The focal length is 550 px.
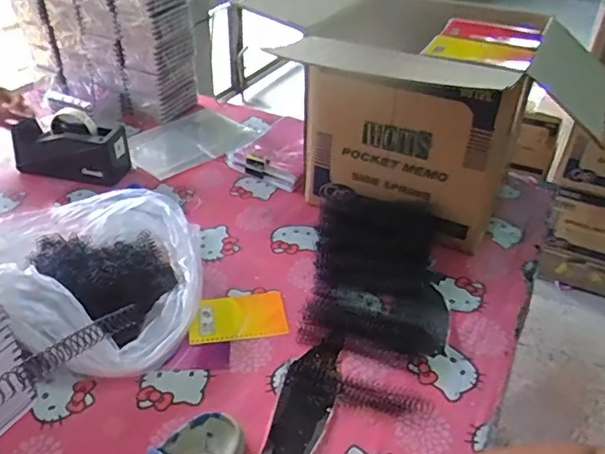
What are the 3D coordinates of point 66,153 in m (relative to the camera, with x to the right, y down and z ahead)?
(-0.426, -0.132, 0.979)

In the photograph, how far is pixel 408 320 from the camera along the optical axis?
0.740 metres

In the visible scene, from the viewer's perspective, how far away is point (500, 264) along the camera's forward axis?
2.789 feet

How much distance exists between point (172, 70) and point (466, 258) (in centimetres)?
73.2

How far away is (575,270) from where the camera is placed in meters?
2.004

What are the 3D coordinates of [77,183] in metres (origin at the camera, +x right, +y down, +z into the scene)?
(-0.413, -0.080, 0.995)

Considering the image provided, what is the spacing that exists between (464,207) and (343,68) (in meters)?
0.273

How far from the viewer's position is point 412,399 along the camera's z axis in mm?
646

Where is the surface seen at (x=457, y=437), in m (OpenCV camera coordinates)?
(0.173, 0.234, 0.617)

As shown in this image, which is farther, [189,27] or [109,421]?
[189,27]

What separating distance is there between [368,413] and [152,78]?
2.745 ft

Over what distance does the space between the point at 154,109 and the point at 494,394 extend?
2.965 feet

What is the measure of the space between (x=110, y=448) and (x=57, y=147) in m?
0.597

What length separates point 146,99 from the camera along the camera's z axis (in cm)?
118.9

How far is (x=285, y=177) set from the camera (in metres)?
0.999

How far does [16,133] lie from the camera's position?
100.5cm

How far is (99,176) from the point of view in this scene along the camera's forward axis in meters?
0.993

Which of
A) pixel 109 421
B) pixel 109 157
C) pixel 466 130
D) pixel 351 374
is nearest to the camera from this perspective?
pixel 109 421

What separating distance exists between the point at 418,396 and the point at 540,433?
1137 mm

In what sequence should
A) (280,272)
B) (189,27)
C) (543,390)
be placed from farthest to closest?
1. (543,390)
2. (189,27)
3. (280,272)

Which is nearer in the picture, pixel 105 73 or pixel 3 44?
pixel 105 73

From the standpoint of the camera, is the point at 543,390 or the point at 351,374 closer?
the point at 351,374

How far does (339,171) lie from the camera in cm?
89.6
